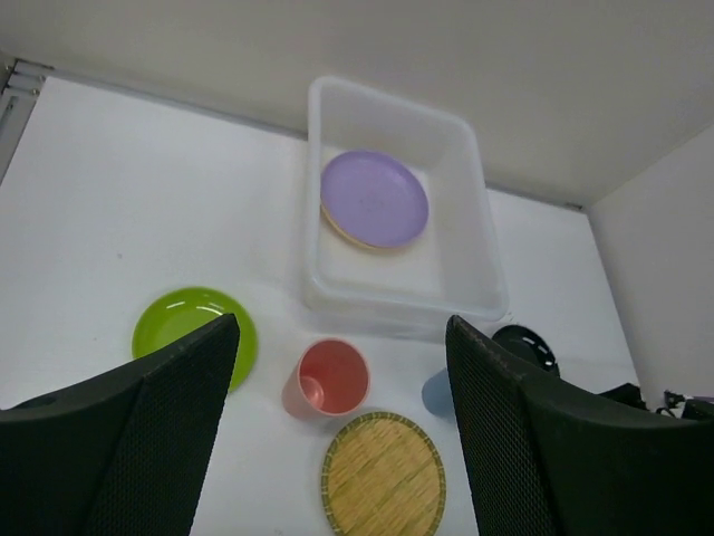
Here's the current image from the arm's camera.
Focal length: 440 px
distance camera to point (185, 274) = 60.8cm
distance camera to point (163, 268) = 59.9cm
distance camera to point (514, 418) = 8.4cm
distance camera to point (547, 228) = 96.0cm
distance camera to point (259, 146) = 75.3cm
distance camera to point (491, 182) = 96.0cm
